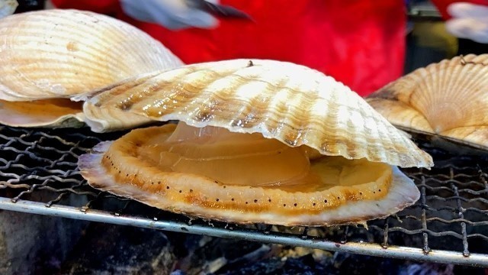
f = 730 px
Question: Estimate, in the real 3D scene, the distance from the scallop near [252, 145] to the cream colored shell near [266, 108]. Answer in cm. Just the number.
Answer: 3.6

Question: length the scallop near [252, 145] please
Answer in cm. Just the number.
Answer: 12.1

